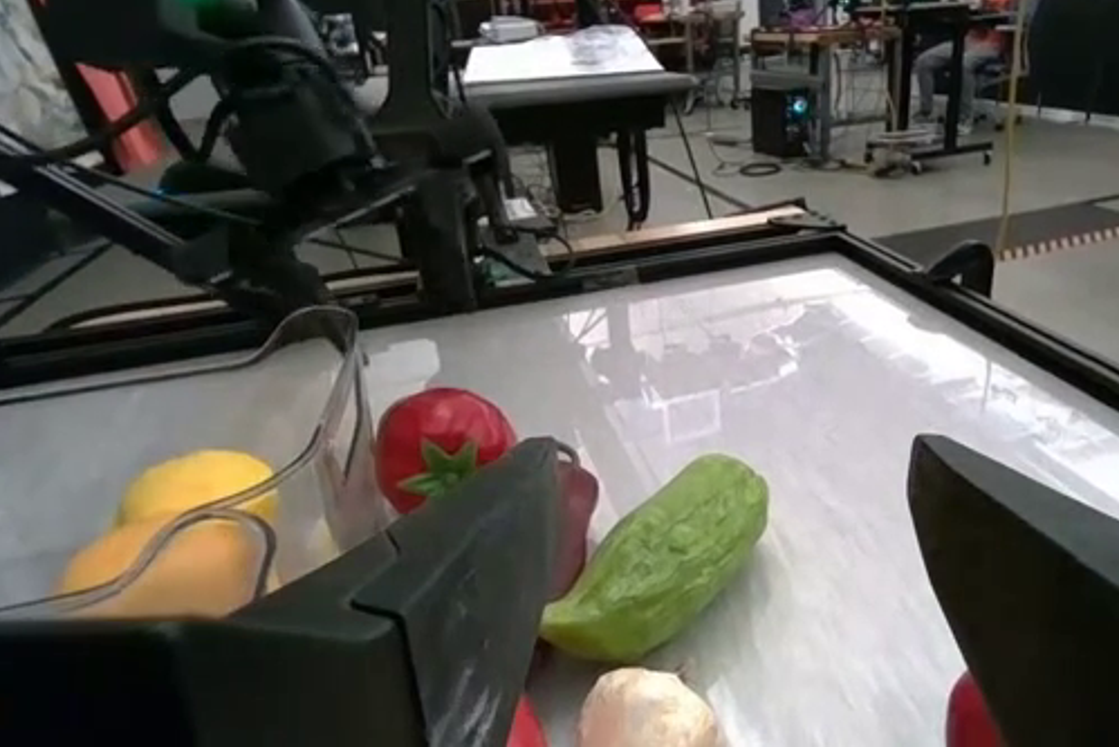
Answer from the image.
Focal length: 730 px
(1) What is the distance between the camera and the garlic bulb at (642, 712)?
Solution: approx. 206 mm
(2) Set the gripper width for the cucumber at (671, 555): how wide is it?
Solution: approx. 44 mm
(3) Give the depth of the red tomato at (447, 434) relative to the camera.
Solution: approx. 317 mm
